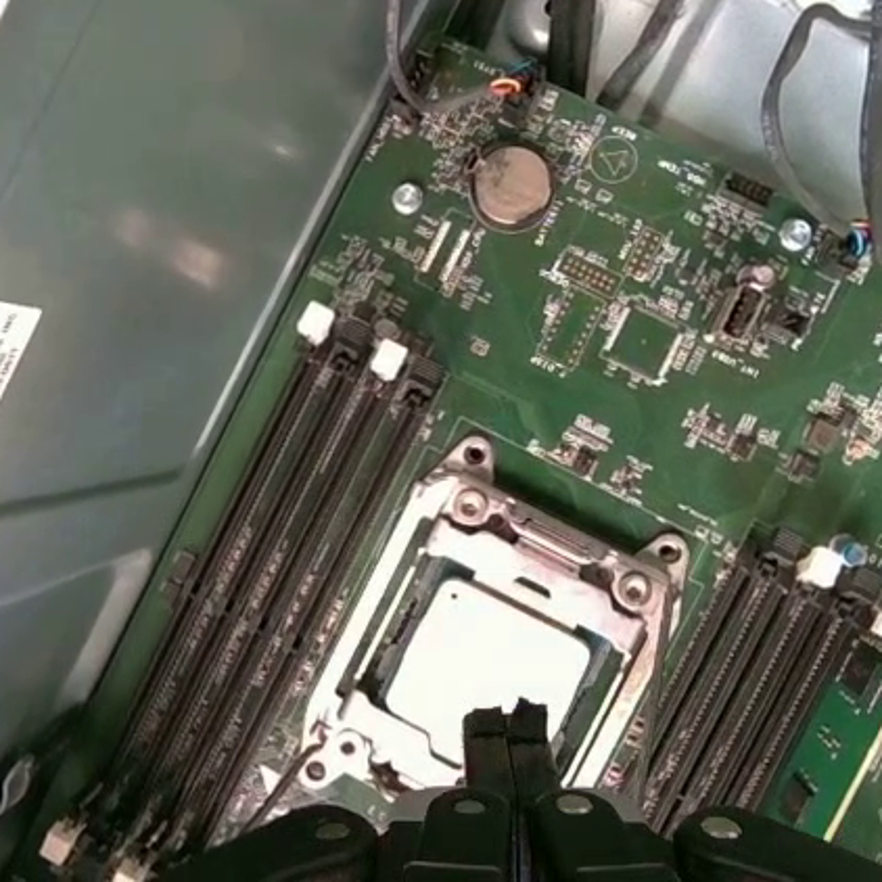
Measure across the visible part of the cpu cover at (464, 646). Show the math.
Actual size: about 7.7 cm
Edge pixels: (359, 593), (626, 729)
Apparent size = sqrt((626 - 359)^2 + (729 - 593)^2) = 300 px
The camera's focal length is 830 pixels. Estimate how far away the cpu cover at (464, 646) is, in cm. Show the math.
Distance from the camera = focal length * actual size / apparent size = 830 * 7.7 / 300 = 21.3 cm
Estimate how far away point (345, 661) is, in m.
0.217
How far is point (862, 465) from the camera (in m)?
0.210
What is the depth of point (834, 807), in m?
0.179
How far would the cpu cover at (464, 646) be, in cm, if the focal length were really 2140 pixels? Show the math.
Distance from the camera = focal length * actual size / apparent size = 2140 * 7.7 / 300 = 54.9 cm
